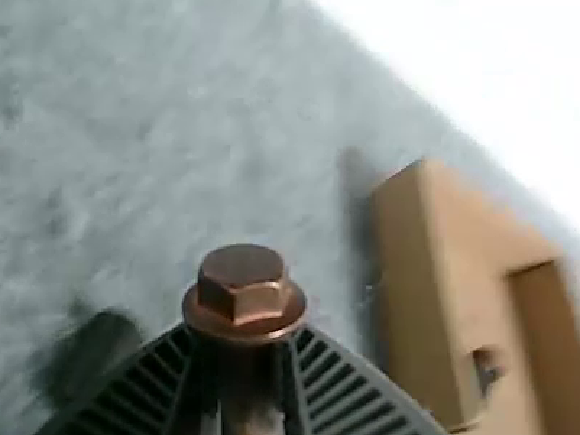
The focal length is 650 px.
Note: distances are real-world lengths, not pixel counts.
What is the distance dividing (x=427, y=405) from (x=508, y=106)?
31.1 centimetres

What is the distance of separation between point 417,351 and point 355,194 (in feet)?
0.345

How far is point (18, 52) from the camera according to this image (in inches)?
9.62

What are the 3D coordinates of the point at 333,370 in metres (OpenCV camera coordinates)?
(0.007, 0.024, 0.102)

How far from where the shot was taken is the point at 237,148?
1.033ft

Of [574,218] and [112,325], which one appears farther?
[574,218]

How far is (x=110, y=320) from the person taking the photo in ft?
0.664

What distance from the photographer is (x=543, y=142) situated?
21.77 inches

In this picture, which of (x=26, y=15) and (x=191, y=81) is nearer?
(x=26, y=15)

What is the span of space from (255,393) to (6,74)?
181 millimetres

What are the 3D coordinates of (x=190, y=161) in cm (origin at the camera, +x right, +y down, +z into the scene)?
(-4.4, -2.5, 28.5)

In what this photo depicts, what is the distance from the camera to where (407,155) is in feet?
1.474

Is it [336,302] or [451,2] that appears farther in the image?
[451,2]

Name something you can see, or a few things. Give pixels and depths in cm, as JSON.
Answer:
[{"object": "copper bolt", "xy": [243, 298], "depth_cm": 10.4}]

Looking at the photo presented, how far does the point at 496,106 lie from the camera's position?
52.4cm

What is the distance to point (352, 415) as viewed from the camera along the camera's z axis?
9.4cm

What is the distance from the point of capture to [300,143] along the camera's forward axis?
14.11 inches
